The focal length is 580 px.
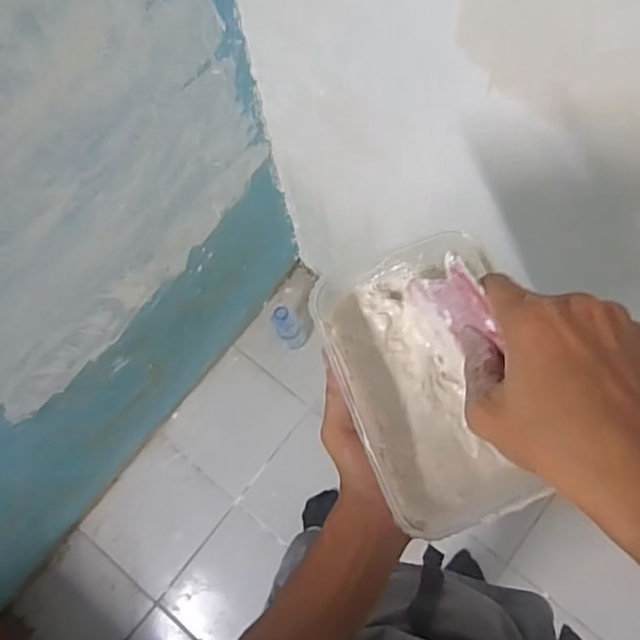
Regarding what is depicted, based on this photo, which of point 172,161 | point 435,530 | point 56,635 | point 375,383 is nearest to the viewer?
point 435,530

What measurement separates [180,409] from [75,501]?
0.35 meters

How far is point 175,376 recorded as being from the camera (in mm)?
1427

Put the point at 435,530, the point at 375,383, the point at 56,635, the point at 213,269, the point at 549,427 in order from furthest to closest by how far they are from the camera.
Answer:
1. the point at 56,635
2. the point at 213,269
3. the point at 375,383
4. the point at 435,530
5. the point at 549,427

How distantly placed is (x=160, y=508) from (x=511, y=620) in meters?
1.14

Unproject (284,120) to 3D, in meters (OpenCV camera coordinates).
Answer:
(-0.059, -0.327, 0.951)

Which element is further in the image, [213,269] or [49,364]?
[213,269]

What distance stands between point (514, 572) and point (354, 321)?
1300mm

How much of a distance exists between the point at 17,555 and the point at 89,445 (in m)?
0.31

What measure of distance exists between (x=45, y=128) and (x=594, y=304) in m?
0.57

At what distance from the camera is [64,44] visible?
0.56 meters

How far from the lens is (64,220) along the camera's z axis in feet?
2.37

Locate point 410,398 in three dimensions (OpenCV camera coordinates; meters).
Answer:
(0.061, 0.053, 0.392)

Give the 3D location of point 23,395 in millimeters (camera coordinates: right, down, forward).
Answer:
(-468, 119, 919)

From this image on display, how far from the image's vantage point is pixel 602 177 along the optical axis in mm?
534

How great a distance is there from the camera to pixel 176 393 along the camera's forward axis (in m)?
1.51

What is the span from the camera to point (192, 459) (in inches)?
61.00

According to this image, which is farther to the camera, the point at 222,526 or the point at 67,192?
the point at 222,526

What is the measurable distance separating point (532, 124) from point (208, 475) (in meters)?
1.27

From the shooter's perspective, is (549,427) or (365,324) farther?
(365,324)

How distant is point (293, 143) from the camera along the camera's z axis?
3.350 ft

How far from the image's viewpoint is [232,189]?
1.06 m

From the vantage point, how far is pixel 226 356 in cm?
161.4
